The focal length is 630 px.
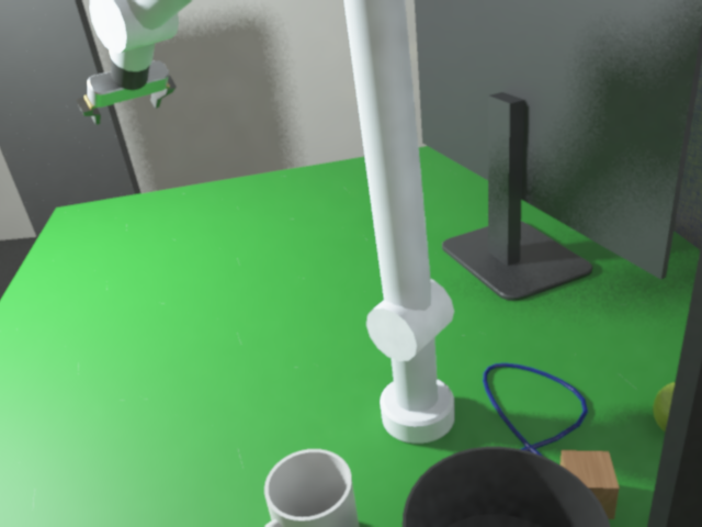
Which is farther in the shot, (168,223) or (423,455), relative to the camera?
(168,223)

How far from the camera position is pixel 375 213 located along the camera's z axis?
2.040 ft

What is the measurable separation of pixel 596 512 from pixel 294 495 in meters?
0.286

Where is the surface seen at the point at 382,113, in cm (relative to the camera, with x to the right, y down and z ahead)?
(2.8, -13.3, 56.0)

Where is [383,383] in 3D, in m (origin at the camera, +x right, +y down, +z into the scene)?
(0.043, 0.159, 0.834)

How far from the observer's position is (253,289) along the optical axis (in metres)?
1.077

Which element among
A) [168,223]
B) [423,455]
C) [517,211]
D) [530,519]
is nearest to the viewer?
[530,519]

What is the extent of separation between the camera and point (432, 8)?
1067 mm

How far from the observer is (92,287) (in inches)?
45.16

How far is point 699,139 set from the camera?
1.039 metres

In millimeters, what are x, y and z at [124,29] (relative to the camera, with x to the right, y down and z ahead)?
(-247, -256, 682)

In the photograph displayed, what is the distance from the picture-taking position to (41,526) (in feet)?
2.276

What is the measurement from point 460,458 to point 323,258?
598mm

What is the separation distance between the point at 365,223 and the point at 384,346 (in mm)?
580

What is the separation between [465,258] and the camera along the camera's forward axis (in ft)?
3.500

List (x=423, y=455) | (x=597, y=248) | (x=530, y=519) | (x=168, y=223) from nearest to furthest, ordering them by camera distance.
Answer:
(x=530, y=519) < (x=423, y=455) < (x=597, y=248) < (x=168, y=223)

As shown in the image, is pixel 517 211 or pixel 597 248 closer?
pixel 517 211

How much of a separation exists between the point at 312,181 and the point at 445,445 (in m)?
0.856

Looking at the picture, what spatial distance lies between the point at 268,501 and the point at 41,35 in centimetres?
155.2

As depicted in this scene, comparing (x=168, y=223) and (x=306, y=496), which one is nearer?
(x=306, y=496)

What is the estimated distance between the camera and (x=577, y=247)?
1076 mm

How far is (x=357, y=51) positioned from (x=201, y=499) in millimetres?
506

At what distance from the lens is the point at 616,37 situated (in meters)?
0.715
